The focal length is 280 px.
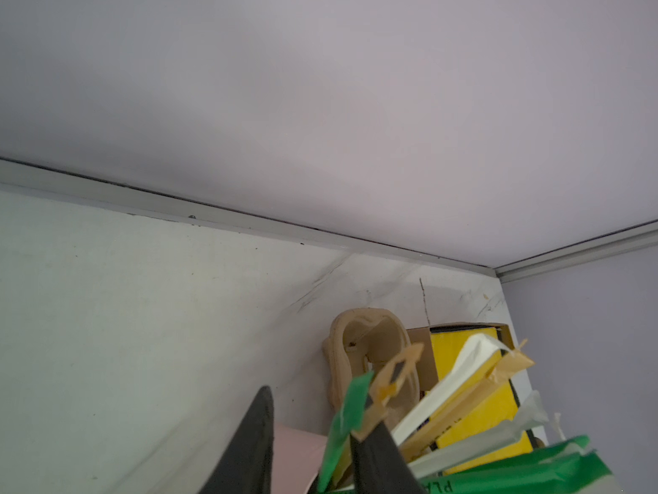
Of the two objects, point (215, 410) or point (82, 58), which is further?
point (215, 410)

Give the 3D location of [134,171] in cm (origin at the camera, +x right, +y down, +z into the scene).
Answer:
(-17.3, -6.3, 24.3)

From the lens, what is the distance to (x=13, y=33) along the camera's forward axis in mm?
138

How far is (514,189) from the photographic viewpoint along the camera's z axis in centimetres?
34.6

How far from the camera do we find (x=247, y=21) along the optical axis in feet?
0.483

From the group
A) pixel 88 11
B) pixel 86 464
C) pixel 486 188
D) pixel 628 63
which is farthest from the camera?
pixel 486 188

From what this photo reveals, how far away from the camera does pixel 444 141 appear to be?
25.4 centimetres

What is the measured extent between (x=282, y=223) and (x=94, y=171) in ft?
0.610

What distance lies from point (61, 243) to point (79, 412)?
0.370 feet

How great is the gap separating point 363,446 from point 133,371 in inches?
8.21

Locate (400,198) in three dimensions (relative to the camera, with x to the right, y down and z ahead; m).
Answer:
(0.082, -0.053, 0.336)

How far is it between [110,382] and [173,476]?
7.7 centimetres

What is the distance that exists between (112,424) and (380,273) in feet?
1.038

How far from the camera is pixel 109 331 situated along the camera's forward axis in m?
0.205

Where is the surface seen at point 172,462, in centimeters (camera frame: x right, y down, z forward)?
(-11.5, 14.6, 20.5)

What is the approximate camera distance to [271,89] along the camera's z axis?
18.7 cm

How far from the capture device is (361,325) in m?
0.288

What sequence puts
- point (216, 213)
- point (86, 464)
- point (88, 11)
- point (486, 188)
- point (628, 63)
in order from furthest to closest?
1. point (486, 188)
2. point (216, 213)
3. point (628, 63)
4. point (86, 464)
5. point (88, 11)

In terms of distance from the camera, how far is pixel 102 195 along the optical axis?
0.775 ft

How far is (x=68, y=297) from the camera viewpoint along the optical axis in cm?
19.7

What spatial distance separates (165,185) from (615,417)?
773 millimetres

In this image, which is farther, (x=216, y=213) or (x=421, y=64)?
(x=216, y=213)

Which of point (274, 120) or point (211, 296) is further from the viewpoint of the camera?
point (211, 296)
